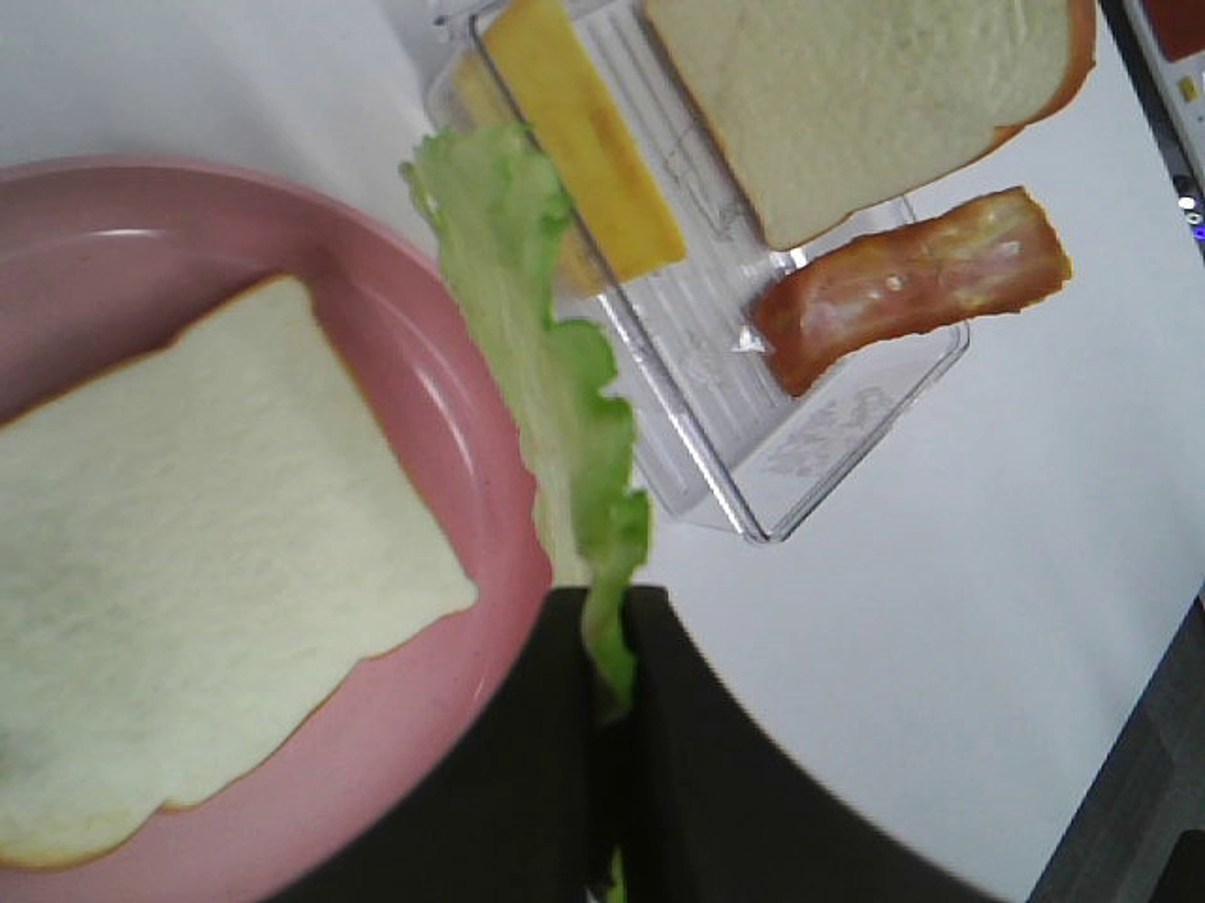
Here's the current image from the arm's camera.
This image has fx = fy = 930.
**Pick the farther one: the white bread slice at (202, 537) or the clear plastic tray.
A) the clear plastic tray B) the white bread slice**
A

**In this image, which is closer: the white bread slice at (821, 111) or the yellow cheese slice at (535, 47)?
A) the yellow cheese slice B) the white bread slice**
A

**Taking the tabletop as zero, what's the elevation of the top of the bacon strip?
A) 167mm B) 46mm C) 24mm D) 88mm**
D

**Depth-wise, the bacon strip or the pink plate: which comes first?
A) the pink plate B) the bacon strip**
A

